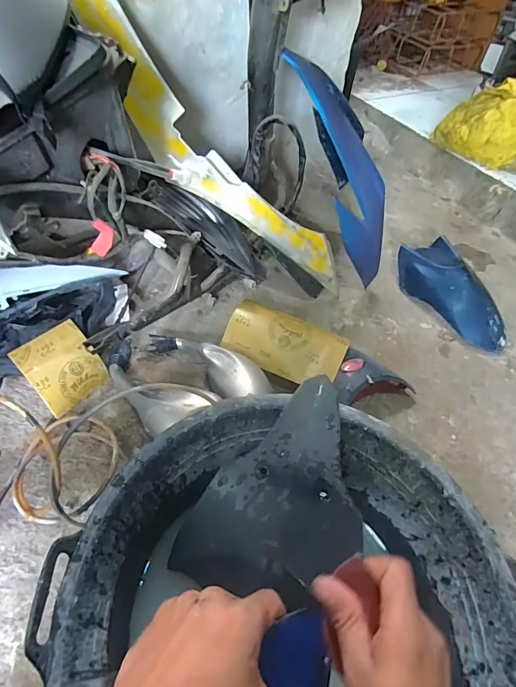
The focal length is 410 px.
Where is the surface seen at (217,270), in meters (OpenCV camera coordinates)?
(-0.080, -0.143, 0.810)

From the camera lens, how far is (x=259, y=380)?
0.74 m

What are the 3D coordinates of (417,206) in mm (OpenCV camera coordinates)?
(483, -417, 1259)

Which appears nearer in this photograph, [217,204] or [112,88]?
[112,88]

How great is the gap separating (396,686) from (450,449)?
1.913 feet

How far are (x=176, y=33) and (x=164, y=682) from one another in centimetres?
99.7

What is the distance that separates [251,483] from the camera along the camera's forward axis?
0.51m

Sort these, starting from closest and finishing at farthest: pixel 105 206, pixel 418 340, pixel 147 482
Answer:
1. pixel 147 482
2. pixel 105 206
3. pixel 418 340

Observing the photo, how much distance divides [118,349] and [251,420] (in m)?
0.35

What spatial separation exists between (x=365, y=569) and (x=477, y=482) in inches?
21.03

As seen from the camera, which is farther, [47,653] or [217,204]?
[217,204]

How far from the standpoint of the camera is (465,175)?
124.2cm

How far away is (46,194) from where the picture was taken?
0.51 metres

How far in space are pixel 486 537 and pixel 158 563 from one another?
0.39 meters

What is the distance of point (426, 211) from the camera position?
1.25 m

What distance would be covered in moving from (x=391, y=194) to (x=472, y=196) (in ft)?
0.78

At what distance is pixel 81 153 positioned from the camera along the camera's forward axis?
1.734 feet

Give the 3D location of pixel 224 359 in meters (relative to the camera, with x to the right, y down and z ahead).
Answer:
(-0.060, 0.028, 0.757)

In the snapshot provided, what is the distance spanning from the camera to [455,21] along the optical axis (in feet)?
5.35

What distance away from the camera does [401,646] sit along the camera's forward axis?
0.26m

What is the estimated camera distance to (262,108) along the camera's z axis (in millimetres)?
824

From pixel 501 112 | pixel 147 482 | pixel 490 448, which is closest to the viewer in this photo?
pixel 147 482

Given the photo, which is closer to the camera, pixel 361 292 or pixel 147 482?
pixel 147 482
